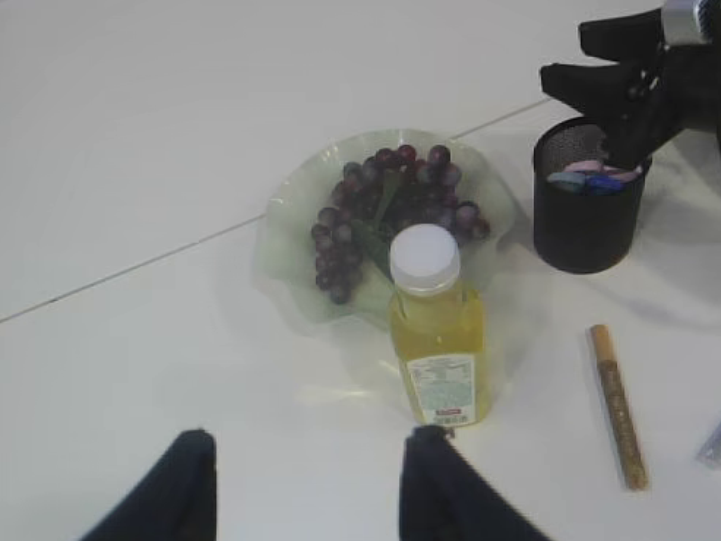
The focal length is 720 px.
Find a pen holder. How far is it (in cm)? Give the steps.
Position in the image: (582, 228)
Opposite edges: (535, 185), (638, 210)
Size in pixels = sqrt((638 - 535)^2 + (210 - 185)^2) = 106 px
True size ≈ 8.0 cm
Depth = focal length * true size / size in pixels = 720 * 8.0 / 106 = 54.3 cm
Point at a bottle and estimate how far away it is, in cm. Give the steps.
Position in the image: (436, 312)
Opposite edges: (391, 328), (485, 323)
Size in pixels = sqrt((485 - 391)^2 + (328 - 323)^2) = 94 px
True size ≈ 5.9 cm
Depth = focal length * true size / size in pixels = 720 * 5.9 / 94 = 45.2 cm
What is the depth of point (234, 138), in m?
0.805
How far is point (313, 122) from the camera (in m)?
0.788
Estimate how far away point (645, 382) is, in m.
0.546
